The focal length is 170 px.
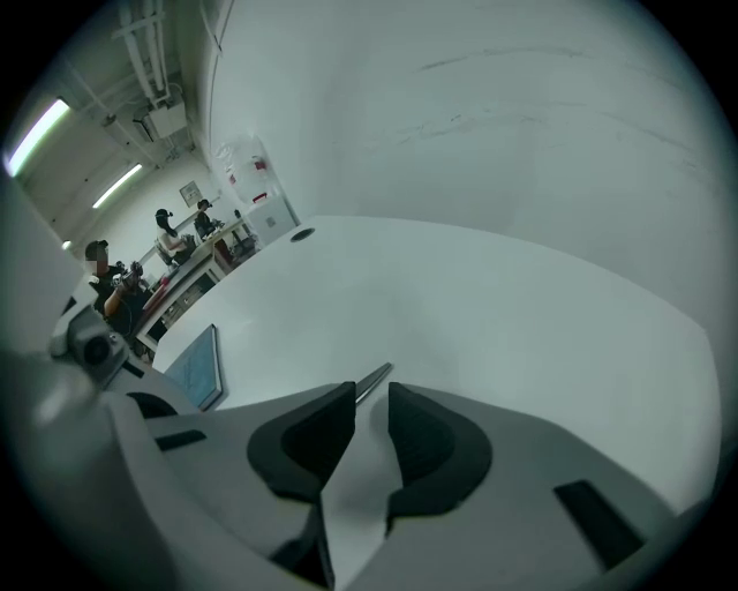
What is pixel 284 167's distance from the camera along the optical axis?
33.03 inches

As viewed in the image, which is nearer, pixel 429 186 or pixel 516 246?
pixel 516 246

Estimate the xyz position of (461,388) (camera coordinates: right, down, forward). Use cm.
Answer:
(6.2, 6.2, 10.3)

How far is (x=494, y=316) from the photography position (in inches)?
5.14

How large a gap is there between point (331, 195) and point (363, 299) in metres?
0.739

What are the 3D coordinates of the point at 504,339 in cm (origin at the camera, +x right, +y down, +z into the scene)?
(10.4, 3.3, 11.5)

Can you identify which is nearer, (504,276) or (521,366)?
(521,366)

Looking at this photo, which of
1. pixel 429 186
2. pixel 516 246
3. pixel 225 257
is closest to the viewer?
pixel 516 246

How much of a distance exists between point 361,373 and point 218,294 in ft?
1.313

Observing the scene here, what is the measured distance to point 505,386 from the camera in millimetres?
93

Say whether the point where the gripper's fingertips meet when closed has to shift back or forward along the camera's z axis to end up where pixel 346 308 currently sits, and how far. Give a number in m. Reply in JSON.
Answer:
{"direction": "forward", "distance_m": 0.078}

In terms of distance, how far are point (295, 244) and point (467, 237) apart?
0.352 metres

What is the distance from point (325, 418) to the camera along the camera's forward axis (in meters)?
0.074

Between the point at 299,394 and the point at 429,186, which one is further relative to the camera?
the point at 429,186

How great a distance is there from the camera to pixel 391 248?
0.809ft

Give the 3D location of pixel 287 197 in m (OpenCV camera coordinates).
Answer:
(-0.578, -0.690, 1.056)

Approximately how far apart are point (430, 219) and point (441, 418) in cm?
52.4

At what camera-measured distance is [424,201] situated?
0.454 metres

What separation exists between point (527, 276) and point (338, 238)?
0.304 m

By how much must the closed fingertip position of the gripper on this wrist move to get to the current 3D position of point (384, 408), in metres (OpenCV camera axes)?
(0.016, 0.023, 0.002)

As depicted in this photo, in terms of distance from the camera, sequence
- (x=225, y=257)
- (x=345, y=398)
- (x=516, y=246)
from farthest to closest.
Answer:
(x=225, y=257), (x=516, y=246), (x=345, y=398)

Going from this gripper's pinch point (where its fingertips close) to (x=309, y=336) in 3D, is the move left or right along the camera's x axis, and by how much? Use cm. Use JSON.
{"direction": "left", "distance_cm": 5.6}

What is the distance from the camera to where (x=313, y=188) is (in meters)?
0.788

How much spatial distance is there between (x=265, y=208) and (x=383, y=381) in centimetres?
133.3

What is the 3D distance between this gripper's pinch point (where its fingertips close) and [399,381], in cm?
3.2

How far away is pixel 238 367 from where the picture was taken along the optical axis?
16.4cm

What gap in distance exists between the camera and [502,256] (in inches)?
6.93
